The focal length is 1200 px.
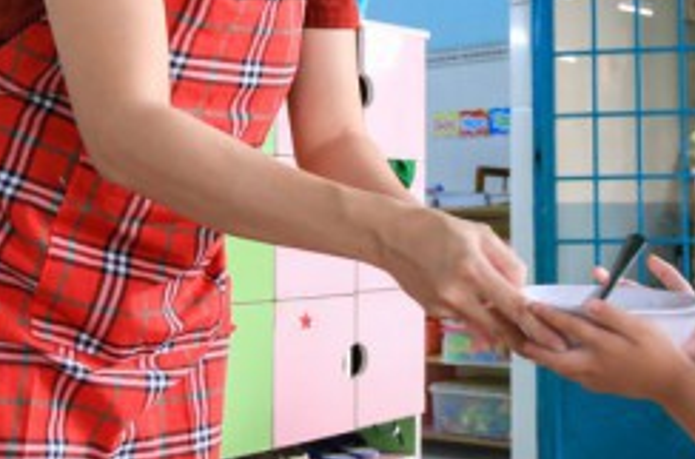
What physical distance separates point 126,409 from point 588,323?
44 cm

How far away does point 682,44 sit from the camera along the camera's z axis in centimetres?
506

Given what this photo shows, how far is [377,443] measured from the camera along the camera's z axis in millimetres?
3872

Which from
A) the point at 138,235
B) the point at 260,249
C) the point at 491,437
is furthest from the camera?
the point at 491,437

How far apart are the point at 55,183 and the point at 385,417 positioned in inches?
107

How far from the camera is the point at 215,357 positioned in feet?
4.03

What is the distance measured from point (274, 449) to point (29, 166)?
8.13 feet

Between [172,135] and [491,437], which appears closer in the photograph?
[172,135]

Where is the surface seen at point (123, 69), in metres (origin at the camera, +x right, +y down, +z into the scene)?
(-0.18, -0.13, 1.00)

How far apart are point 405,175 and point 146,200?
2559 millimetres

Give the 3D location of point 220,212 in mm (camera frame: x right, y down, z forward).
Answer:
(-98, -15, 971)

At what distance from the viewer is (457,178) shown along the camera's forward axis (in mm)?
6893

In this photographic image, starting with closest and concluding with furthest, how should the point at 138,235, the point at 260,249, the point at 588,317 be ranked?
1. the point at 588,317
2. the point at 138,235
3. the point at 260,249

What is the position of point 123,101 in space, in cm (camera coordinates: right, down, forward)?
(-18, -10, 99)

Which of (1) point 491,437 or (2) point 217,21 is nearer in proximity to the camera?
(2) point 217,21

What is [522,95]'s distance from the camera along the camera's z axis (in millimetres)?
5151

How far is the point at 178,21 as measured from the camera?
1126 mm

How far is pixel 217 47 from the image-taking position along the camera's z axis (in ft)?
3.79

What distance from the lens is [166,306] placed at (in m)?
1.16

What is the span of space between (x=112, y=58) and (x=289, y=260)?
7.79 ft

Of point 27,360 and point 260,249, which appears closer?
point 27,360

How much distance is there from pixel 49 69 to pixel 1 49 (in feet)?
0.20

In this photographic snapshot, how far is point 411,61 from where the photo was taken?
3.79m
